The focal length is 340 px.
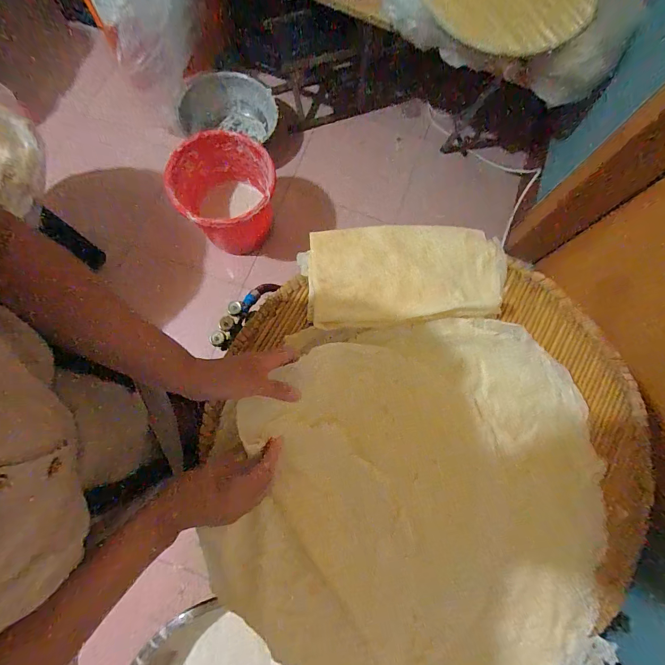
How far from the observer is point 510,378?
50.1 centimetres

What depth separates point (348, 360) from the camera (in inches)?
19.64

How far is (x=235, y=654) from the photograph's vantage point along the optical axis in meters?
0.581

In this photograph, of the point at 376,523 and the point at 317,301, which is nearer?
the point at 376,523

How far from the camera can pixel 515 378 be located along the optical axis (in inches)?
19.70

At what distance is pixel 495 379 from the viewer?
1.648ft

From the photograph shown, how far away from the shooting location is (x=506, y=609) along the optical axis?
0.430 meters

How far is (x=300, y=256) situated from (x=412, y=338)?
22.1 centimetres

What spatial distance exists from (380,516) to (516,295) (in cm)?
39.1

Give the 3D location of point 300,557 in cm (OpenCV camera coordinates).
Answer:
(-4.2, 30.1, 45.4)

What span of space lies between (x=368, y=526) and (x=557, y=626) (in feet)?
0.846

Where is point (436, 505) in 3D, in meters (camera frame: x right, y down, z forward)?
(0.142, 0.236, 0.462)

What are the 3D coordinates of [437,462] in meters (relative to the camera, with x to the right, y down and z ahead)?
(0.149, 0.183, 0.479)

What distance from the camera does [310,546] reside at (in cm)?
45.7

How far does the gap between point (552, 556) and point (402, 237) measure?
488 mm

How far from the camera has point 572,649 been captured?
0.421m

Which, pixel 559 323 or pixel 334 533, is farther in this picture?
pixel 559 323

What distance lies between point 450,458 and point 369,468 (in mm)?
115

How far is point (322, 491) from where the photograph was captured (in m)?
0.467

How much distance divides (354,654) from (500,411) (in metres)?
0.364

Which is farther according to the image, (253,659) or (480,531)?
(253,659)
